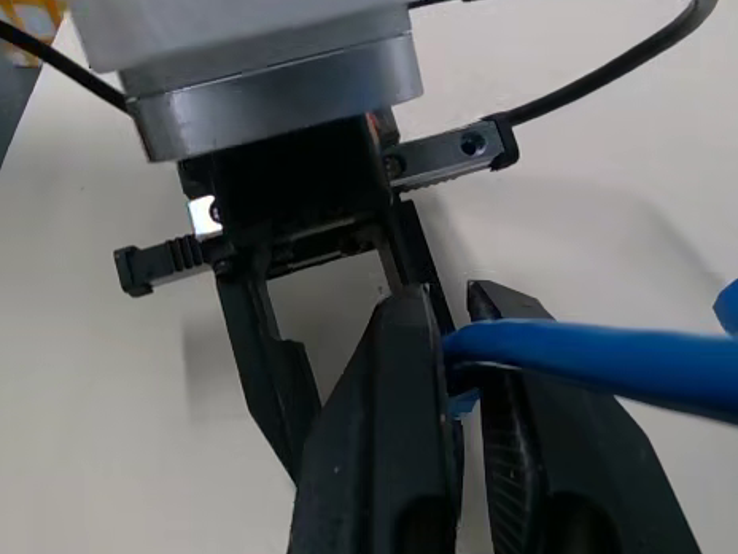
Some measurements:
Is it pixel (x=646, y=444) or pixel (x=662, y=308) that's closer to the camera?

pixel (x=646, y=444)

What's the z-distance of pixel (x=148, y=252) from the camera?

15.9 cm

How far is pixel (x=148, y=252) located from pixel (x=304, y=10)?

9.3 cm

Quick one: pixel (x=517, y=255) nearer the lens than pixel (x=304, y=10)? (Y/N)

N

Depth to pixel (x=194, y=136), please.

9.3 cm

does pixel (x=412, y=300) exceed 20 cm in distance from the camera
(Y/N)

N

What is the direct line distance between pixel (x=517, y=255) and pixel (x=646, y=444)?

15.4 cm

